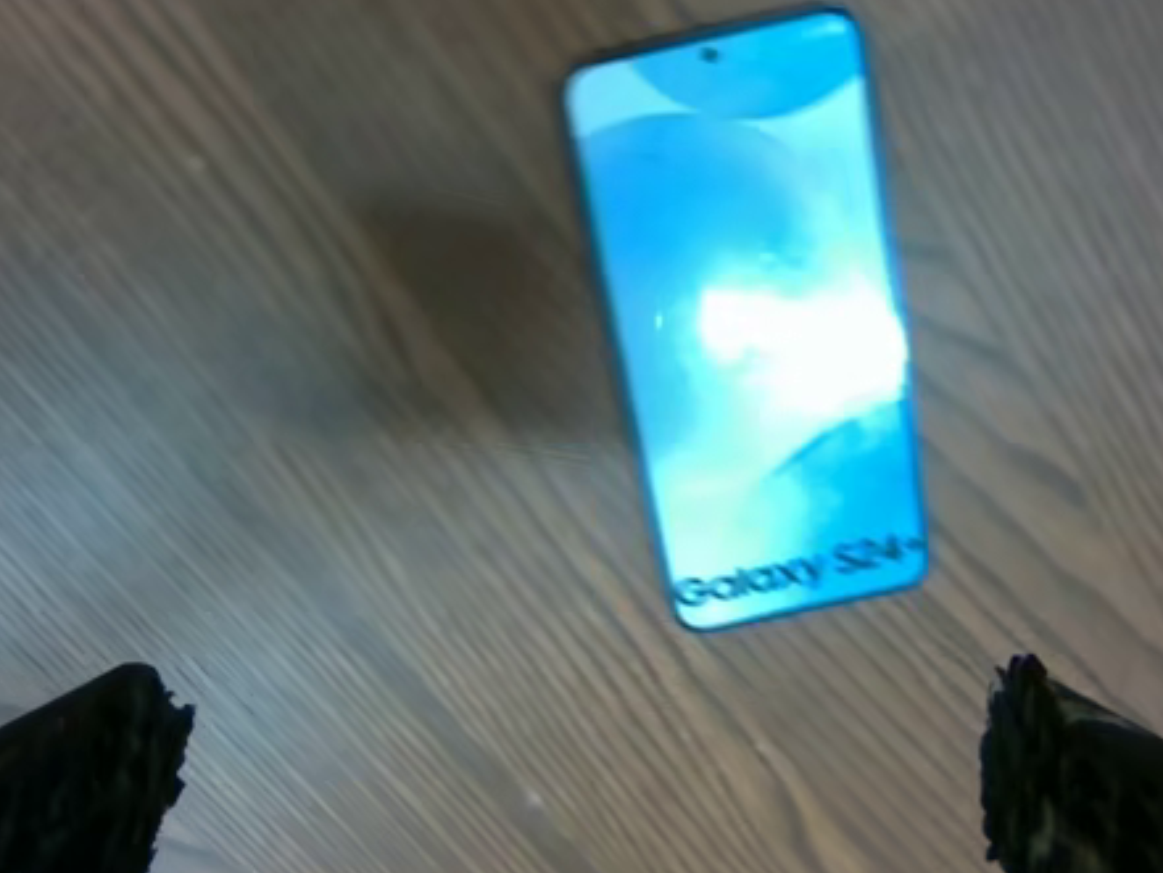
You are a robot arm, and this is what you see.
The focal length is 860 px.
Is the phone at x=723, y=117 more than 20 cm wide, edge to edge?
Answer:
no
